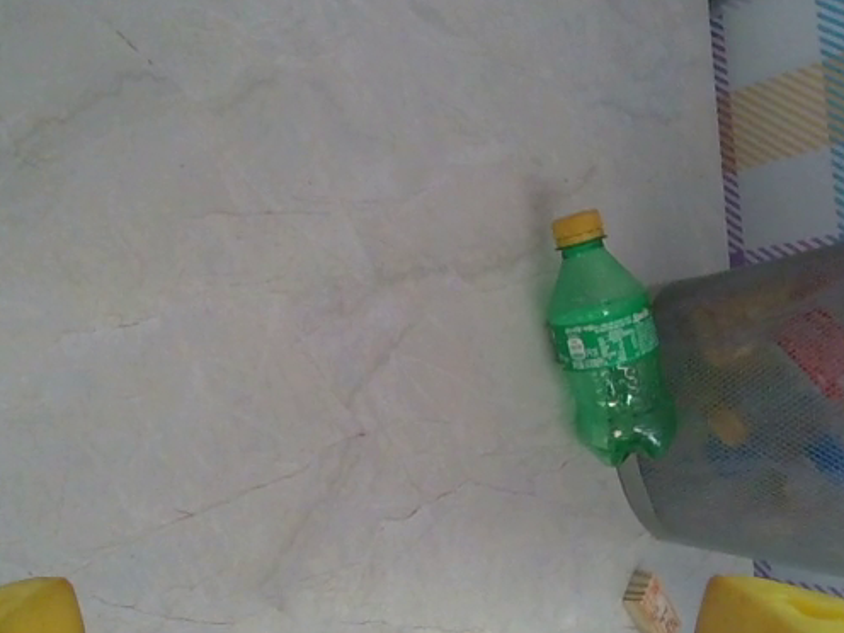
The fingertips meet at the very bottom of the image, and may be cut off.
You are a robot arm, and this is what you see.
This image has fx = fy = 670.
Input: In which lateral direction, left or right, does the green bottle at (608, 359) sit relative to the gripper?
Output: Right
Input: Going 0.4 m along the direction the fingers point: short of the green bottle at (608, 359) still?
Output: No
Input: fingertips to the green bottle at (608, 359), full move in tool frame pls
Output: 0.137 m to the right, then 0.105 m down, then 0.297 m forward
